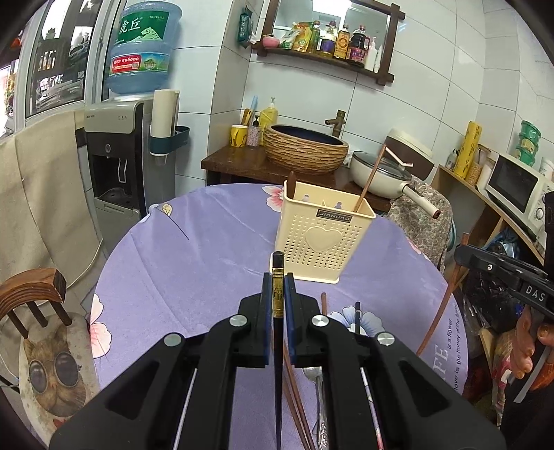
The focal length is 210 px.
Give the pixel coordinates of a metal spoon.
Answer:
(323, 431)

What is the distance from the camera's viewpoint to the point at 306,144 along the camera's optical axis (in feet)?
2.441

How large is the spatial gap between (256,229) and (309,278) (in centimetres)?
16.6

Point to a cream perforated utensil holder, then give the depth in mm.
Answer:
(320,235), 320 mm

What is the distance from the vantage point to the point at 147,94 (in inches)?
22.57

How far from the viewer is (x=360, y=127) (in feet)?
3.452

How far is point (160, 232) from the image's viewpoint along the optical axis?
15.67 inches

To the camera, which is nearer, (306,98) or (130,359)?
(130,359)

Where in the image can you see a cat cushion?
[51, 367]

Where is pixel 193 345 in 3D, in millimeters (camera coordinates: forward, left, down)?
(70, 33, 47)

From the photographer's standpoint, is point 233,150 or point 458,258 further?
point 233,150

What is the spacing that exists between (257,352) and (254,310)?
2.3 cm

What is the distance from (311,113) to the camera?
3.463 ft

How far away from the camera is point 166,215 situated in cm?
44.4

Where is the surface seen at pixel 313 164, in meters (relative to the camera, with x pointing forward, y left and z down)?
(0.799, -0.142, -0.235)

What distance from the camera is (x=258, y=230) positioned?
0.472m

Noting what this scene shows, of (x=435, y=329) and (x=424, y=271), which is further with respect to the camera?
(x=424, y=271)

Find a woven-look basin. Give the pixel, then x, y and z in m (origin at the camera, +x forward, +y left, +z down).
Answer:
(305, 148), at (0.754, -0.106, -0.284)

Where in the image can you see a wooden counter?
[242,162]

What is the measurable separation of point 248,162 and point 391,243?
2.033 feet

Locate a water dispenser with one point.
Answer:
(117, 166)

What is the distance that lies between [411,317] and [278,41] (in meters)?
1.221

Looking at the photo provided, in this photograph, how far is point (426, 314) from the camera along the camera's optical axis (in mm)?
324
